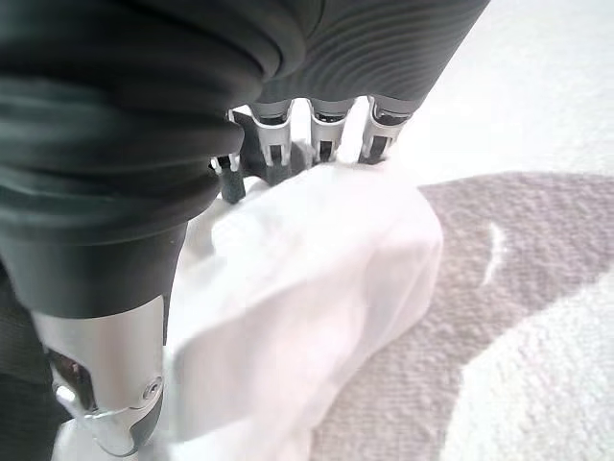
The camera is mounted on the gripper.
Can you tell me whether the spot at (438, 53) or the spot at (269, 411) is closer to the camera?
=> Between the spot at (269, 411) and the spot at (438, 53), the nearer to the camera turns out to be the spot at (438, 53).
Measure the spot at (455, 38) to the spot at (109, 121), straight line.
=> As the crow flies, the spot at (455, 38) to the spot at (109, 121) is 7.4 centimeters.
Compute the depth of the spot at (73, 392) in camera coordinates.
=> Relative to the camera, the spot at (73, 392) sits at a depth of 6.8 centimeters.
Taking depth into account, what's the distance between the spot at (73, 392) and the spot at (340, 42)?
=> The actual distance between the spot at (73, 392) and the spot at (340, 42) is close to 9.6 centimeters.
